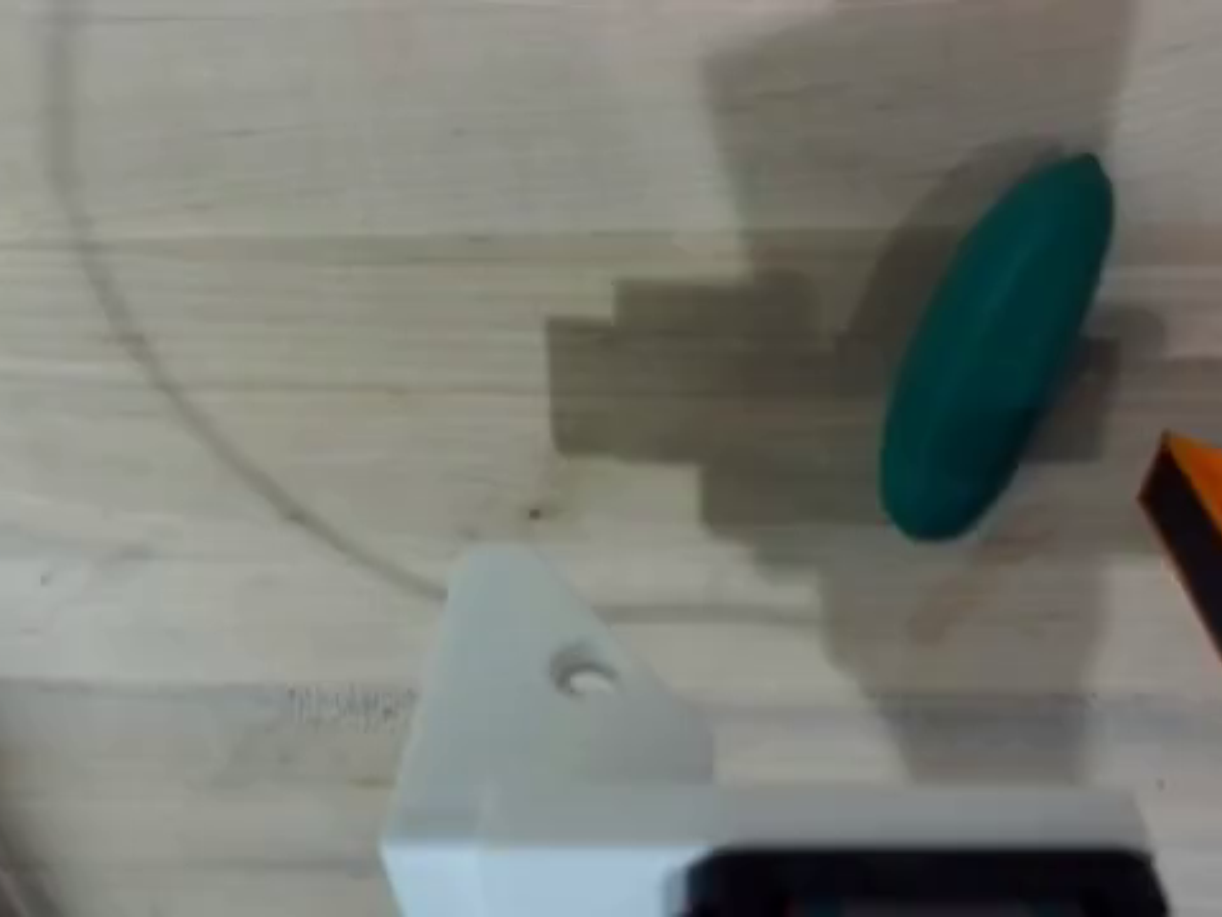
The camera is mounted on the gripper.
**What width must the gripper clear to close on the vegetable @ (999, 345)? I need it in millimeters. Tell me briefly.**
Around 33mm, I'd say.

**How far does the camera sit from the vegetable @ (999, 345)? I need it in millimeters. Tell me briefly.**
Around 187mm.

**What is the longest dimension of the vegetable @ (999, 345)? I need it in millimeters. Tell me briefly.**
Around 89mm long.

